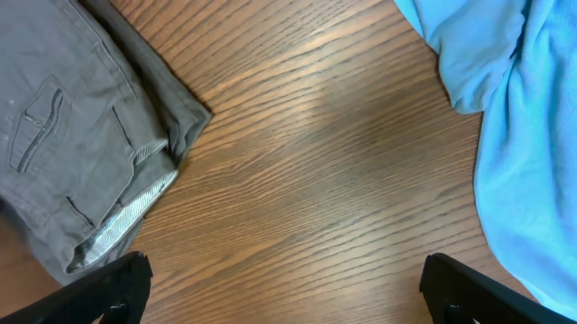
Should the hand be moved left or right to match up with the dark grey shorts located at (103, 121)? left
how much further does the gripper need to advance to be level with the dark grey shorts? 22.1 centimeters
